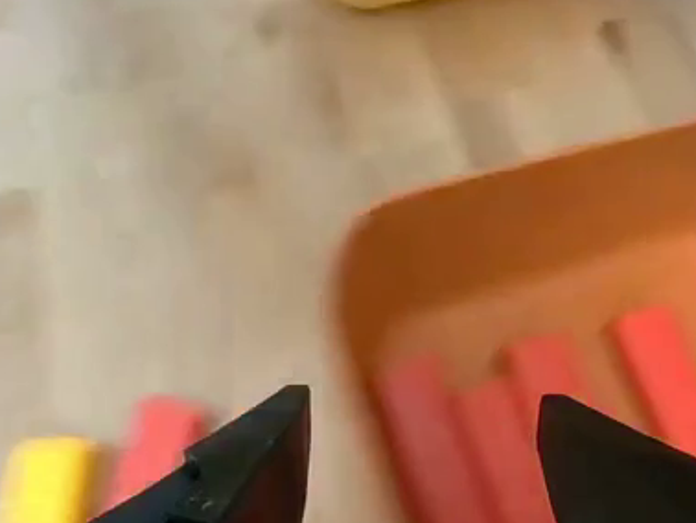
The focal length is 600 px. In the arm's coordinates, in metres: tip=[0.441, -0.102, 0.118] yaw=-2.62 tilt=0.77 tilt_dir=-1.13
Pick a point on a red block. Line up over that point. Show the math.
Red block: pixel (437, 470)
Spot straight below the gripper: (392, 497)
Gap right in the picture ≈ 0.015 m
Gap up in the picture ≈ 0.009 m
Picture right, in the arm's axes = (cos(yaw), sin(yaw)) = (cos(-2.62), sin(-2.62)) = (-0.867, -0.498)
Picture up, in the arm's axes = (-sin(yaw), cos(yaw)) = (0.498, -0.867)
Move = gap right × picture right + gap up × picture up = 0.015 × (-0.867, -0.498) + 0.009 × (0.498, -0.867) = (-0.009, -0.015) m
New position = tip + move = (0.441, -0.102) + (-0.009, -0.015) = (0.432, -0.117) m
Length of the move = √((-0.009)² + (-0.015)²) = 0.017 m
Lined up already (within 0.02 m)? 0.017 < 0.02, so yes
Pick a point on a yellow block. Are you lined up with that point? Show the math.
Yellow block: pixel (43, 496)
Spot straight below the gripper: (392, 497)
Gap right in the picture ≈ -0.115 m
Gap up in the picture ≈ -0.002 m
Picture right, in the arm's axes = (cos(yaw), sin(yaw)) = (cos(-2.62), sin(-2.62)) = (-0.867, -0.498)
Picture up, in the arm's axes = (-sin(yaw), cos(yaw)) = (0.498, -0.867)
Move = gap right × picture right + gap up × picture up = -0.115 × (-0.867, -0.498) + (-0.002) × (0.498, -0.867) = (0.099, 0.059) m
New position = tip + move = (0.441, -0.102) + (0.099, 0.059) = (0.540, -0.043) m
Length of the move = √(0.099² + 0.059²) = 0.115 m
Lined up (within 0.02 m)? 0.115 ≥ 0.02, so no
